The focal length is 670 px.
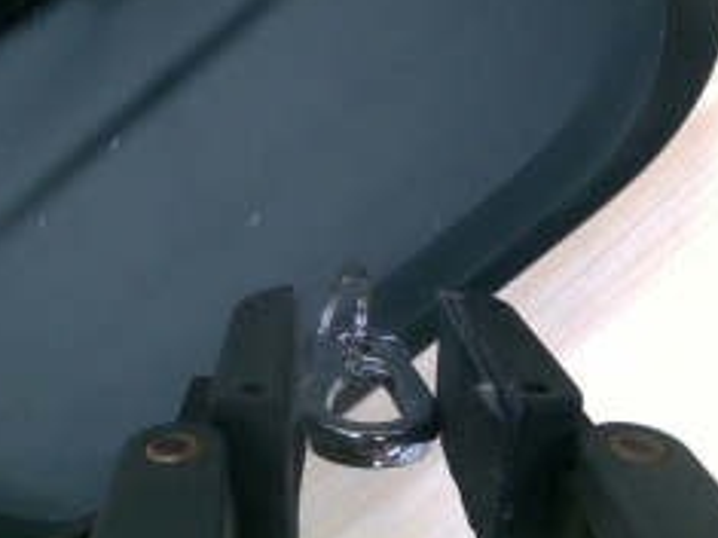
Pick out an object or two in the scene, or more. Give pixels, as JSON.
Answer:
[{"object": "small metal clasp", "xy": [362, 398]}]

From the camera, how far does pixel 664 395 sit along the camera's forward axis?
0.754 feet

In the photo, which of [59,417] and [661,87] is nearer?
[59,417]

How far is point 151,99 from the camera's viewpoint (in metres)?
0.203

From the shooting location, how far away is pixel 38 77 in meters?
0.198

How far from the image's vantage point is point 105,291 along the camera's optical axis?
0.201 meters

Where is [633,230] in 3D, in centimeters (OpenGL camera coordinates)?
(9.0, 1.2, -22.6)

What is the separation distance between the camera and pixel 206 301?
20.6cm

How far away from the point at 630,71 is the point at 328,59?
0.323ft

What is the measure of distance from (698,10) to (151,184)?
0.178 meters

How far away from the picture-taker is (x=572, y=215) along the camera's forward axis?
0.724ft

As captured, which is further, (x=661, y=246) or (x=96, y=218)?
(x=661, y=246)

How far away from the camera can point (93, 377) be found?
0.661 feet

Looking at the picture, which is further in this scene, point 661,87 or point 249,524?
point 661,87

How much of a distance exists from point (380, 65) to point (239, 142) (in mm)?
50

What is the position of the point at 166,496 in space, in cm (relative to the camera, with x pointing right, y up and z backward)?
(-1.9, -2.2, -6.2)

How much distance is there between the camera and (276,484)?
0.076 metres

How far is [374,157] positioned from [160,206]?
0.069 meters
